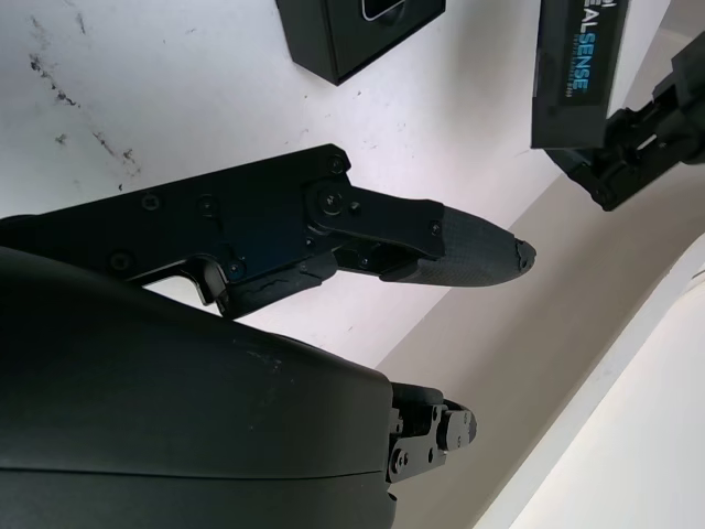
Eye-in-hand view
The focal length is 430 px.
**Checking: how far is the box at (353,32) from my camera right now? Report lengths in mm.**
around 212 millimeters

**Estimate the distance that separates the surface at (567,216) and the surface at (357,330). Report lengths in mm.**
around 556 millimeters

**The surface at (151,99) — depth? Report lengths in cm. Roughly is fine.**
around 20 centimeters

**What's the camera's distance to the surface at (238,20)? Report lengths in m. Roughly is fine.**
around 0.21 meters

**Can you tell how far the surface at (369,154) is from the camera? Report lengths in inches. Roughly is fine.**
around 14 inches

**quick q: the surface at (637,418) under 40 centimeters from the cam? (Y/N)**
N

